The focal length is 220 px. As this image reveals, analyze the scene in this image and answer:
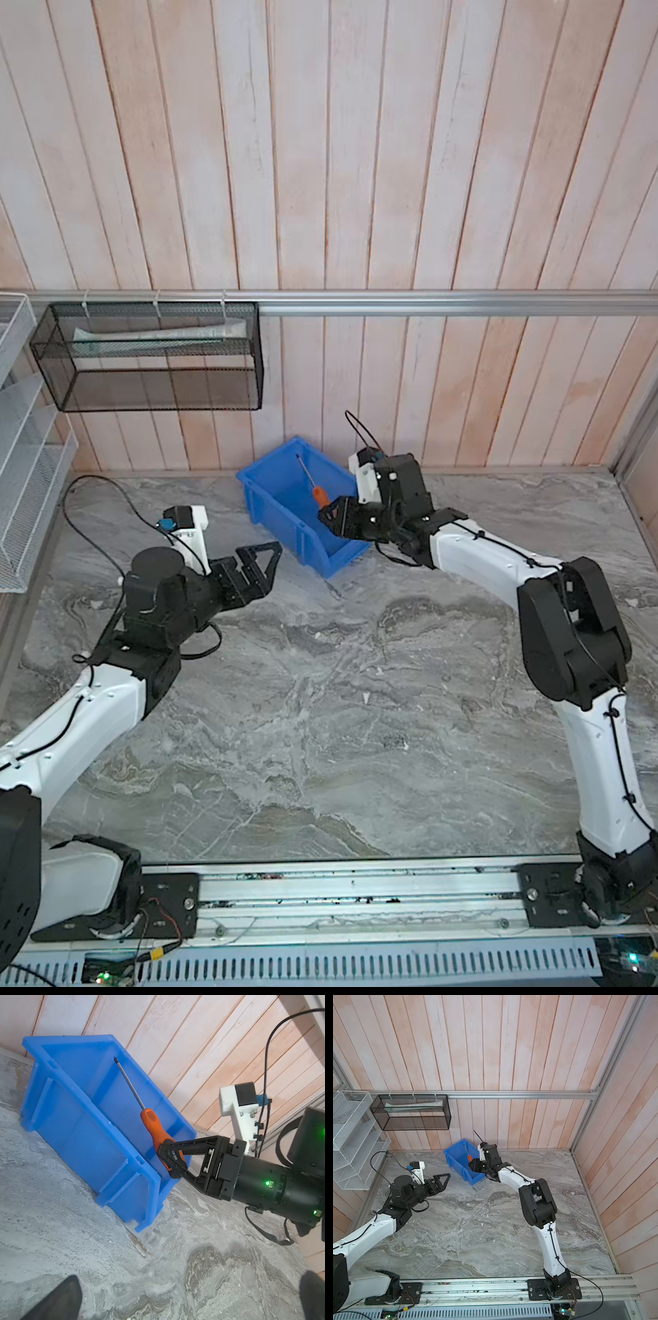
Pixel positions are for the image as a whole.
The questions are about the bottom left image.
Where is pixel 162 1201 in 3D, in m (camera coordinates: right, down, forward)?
(0.002, 0.060, 0.326)

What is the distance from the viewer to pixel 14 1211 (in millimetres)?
266

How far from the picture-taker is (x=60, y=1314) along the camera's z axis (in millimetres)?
81

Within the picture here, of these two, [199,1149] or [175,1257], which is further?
[175,1257]

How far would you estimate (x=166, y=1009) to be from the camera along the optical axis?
0.400 meters

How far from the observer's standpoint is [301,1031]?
1.596 feet

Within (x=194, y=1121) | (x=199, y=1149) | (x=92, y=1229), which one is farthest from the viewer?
(x=194, y=1121)

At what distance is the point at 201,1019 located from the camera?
0.426 metres

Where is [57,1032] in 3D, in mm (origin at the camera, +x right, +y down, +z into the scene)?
(-171, -195, 395)

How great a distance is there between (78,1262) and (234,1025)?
0.481 meters

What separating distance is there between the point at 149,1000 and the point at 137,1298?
1.413 ft

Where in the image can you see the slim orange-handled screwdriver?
[151, 1123]

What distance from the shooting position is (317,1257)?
64.5 centimetres

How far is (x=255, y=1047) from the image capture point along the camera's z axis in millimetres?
497

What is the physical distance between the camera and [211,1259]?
1.304 ft

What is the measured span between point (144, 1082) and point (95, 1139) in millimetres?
136

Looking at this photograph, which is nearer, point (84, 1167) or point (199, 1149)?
point (199, 1149)

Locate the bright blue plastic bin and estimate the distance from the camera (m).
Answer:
[72, 1127], 0.287 m

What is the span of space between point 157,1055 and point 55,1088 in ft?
0.845
